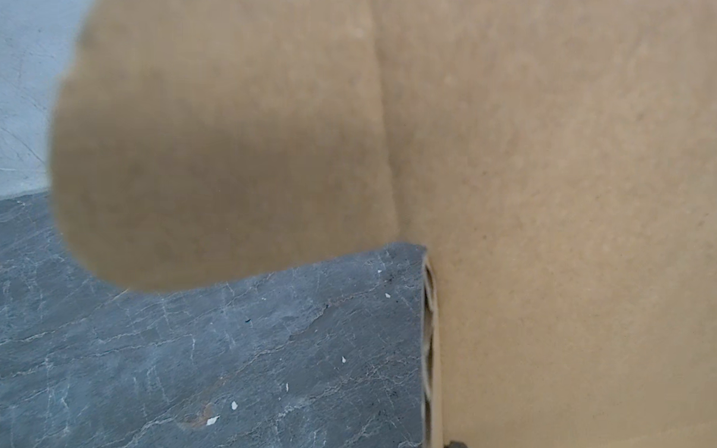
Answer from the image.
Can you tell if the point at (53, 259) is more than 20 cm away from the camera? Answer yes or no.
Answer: Yes.
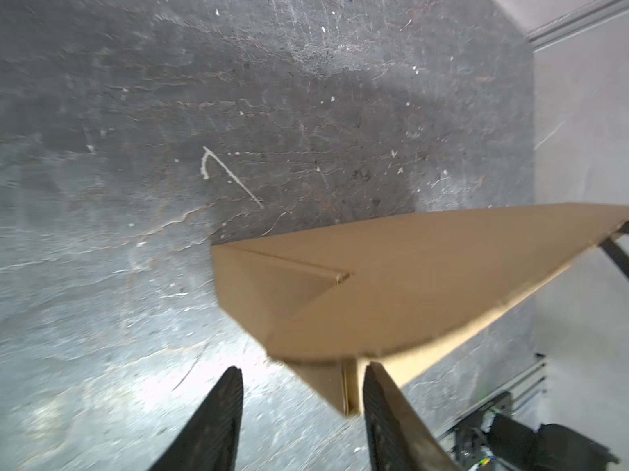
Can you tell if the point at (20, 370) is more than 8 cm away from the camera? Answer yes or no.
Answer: Yes.
